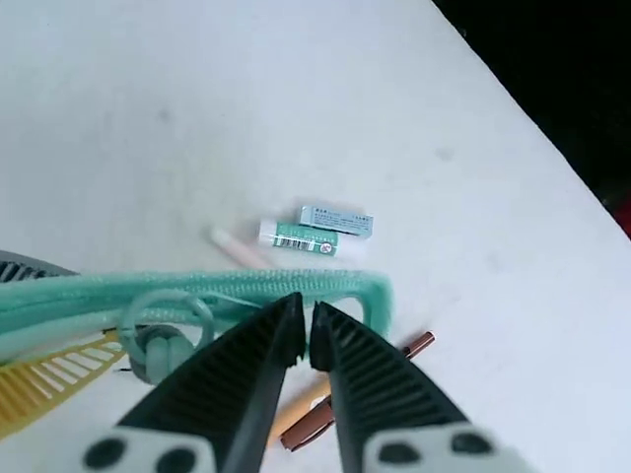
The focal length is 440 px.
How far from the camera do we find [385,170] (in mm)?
358

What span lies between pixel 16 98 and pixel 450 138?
322 mm

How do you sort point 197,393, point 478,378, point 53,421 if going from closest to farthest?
point 197,393 < point 53,421 < point 478,378

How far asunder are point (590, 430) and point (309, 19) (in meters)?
0.41

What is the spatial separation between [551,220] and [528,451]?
0.621 feet

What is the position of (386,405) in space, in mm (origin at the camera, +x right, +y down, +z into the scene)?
(12, 34, 89)

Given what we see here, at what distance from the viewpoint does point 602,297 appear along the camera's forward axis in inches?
15.12

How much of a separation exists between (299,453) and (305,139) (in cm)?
23.1

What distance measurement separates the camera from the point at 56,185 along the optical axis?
0.986 ft

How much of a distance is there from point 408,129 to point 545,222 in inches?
5.60

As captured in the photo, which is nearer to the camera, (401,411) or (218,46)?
(401,411)

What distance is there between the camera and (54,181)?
0.30m

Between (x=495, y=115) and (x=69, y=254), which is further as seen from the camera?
(x=495, y=115)

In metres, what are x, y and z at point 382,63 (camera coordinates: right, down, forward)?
(0.047, -0.143, 0.367)

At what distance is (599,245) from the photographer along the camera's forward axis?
0.39 m

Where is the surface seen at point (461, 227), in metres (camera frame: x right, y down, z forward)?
(0.113, -0.008, 0.367)

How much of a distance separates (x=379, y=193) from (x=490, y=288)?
4.76 inches

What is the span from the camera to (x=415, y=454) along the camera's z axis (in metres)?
0.07

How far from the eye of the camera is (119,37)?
325mm

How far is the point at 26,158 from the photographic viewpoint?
0.30m

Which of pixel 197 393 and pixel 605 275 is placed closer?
pixel 197 393

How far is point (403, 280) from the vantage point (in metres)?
0.35

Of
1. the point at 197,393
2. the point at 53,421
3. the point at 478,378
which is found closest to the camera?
the point at 197,393
